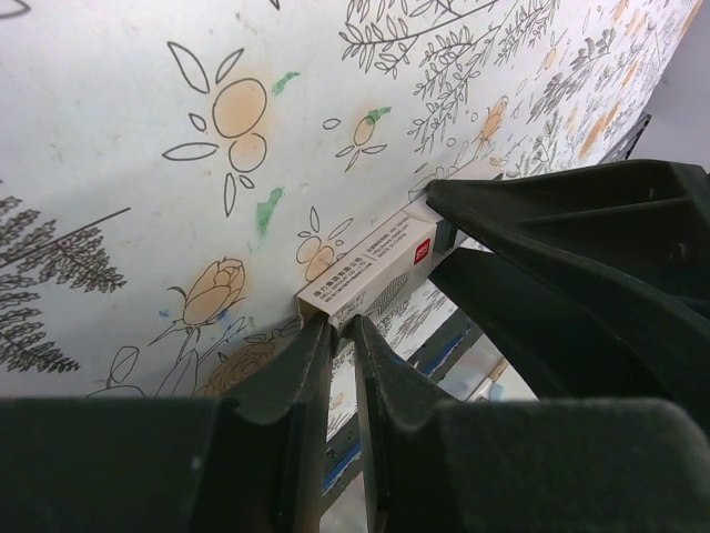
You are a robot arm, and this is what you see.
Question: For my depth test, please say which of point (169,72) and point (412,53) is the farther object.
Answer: point (412,53)

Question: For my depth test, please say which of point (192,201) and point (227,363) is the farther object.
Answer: point (227,363)

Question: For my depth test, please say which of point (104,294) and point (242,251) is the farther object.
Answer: point (242,251)

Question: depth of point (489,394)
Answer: roughly 0.776 metres

